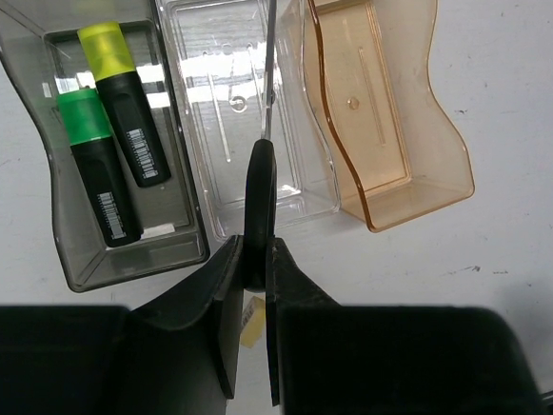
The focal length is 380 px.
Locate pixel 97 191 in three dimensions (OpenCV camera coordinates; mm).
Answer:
(-118, -10, 242)

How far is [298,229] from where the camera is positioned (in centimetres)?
29.7

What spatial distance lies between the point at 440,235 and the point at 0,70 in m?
0.351

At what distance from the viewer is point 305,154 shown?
288 millimetres

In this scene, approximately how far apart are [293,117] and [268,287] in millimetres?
208

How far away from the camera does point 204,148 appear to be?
270 mm

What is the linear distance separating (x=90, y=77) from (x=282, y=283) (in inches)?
8.73

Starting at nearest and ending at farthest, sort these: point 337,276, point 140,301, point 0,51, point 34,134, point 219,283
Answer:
1. point 219,283
2. point 0,51
3. point 34,134
4. point 140,301
5. point 337,276

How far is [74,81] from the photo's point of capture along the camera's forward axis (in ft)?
0.797

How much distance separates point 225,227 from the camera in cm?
28.4

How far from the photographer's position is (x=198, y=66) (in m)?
0.260

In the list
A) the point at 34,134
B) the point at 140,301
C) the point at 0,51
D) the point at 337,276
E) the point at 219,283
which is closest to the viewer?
the point at 219,283

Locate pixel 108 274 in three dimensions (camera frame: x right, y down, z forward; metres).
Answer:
(-0.098, 0.039, 0.216)

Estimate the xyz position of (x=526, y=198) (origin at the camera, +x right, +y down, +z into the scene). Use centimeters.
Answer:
(22.7, -0.8, 33.9)

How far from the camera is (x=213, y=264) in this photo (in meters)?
0.111

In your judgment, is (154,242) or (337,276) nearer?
(154,242)

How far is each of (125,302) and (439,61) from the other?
0.309 m

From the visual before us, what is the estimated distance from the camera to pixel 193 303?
8.2 cm

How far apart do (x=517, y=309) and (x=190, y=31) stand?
0.377 metres

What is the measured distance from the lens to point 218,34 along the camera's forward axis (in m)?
0.259

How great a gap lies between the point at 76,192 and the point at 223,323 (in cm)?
19.1

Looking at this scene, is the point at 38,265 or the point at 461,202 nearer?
the point at 38,265

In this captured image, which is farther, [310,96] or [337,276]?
[337,276]
